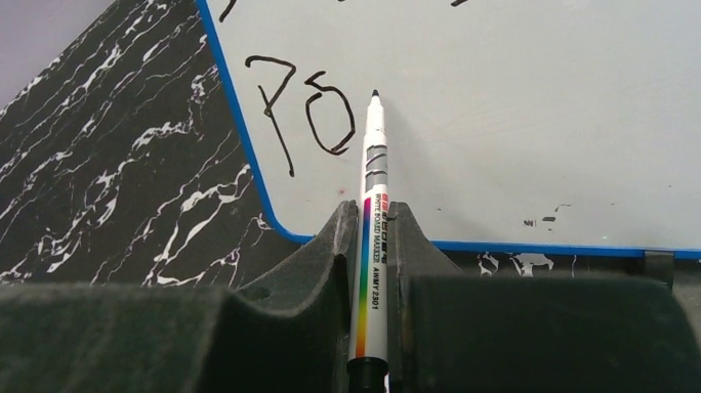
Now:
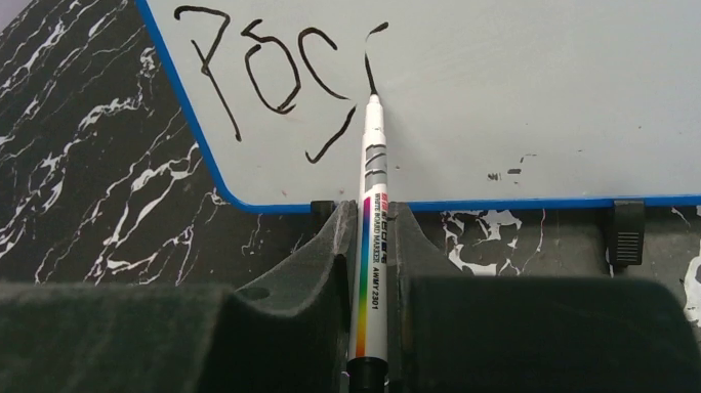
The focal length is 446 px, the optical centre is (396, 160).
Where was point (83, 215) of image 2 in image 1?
[135, 231]
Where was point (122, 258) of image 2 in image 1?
[171, 275]
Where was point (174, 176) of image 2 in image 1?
[222, 199]
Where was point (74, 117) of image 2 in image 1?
[128, 137]
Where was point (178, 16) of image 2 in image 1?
[249, 64]
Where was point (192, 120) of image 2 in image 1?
[251, 155]
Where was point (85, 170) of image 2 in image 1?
[137, 189]
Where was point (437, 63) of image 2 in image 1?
[483, 119]
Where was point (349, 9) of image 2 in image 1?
[406, 67]
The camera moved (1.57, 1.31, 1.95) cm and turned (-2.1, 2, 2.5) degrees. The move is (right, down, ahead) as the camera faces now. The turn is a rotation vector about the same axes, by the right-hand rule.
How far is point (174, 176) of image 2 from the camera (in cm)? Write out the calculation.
Same point in image 1: (222, 199)
Lens distortion: small
Without the rotation = (222, 199) rotated by (2.1, -2, -2.5) degrees = (206, 191)
Shift in x = 206 - 174 = 32 px
Pixels from centre = 206 - 396 = -190 px
Depth = (focal length * move right - pixels from centre * move ahead) / shift = (446 * 1.57 - (-190) * 1.95) / 32 = (700.22 - (-370.5)) / 32 = 1070.72 / 32 = 33.5 cm
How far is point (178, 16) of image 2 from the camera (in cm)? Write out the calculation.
Same point in image 1: (249, 64)
Lens distortion: small
Without the rotation = (249, 64) rotated by (2.1, -2, -2.5) degrees = (226, 52)
Shift in x = 226 - 178 = 48 px
Pixels from centre = 226 - 396 = -170 px
Depth = (focal length * move right - pixels from centre * move ahead) / shift = (446 * 1.57 - (-170) * 1.95) / 48 = (700.22 - (-331.5)) / 48 = 1031.72 / 48 = 21.5 cm
